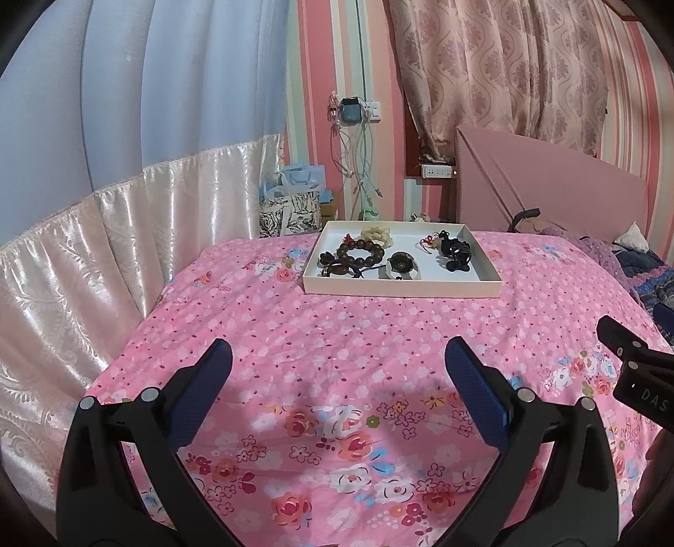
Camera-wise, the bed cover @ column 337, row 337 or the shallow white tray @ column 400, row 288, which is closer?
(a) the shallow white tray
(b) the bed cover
(b)
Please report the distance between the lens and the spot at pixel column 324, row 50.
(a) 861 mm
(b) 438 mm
(a)
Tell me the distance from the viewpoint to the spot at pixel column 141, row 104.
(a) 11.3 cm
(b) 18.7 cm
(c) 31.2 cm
(c)
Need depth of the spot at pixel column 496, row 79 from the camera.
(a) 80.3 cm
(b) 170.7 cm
(a)
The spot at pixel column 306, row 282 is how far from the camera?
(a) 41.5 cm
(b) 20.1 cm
(a)
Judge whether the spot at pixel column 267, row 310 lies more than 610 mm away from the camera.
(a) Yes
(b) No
(b)
